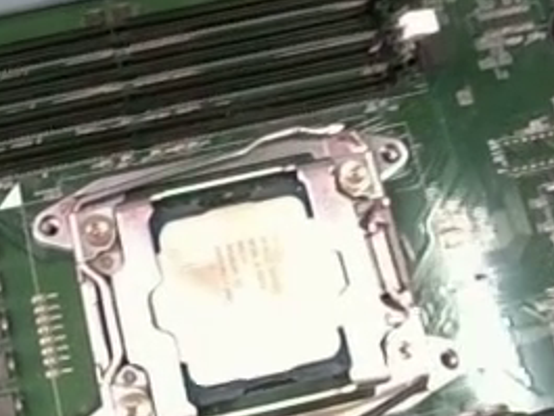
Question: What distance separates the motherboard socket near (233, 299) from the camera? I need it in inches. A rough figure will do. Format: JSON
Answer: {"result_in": 8}

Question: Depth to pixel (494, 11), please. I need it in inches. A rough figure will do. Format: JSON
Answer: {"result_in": 10}

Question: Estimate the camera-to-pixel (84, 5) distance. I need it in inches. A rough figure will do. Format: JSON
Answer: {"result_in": 9}

